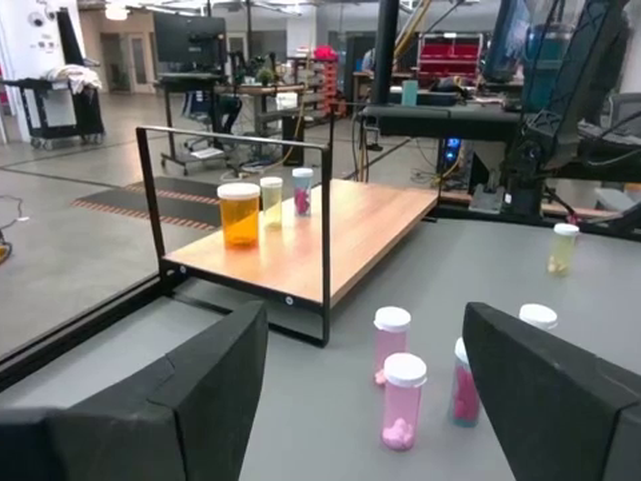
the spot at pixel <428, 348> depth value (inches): 16.1
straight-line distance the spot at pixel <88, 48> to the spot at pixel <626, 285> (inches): 209.2
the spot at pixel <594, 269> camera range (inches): 22.1
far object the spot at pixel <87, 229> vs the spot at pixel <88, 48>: spot at pixel <88, 48>
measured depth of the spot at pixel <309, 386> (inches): 14.2
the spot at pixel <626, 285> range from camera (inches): 20.5
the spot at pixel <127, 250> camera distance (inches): 90.5
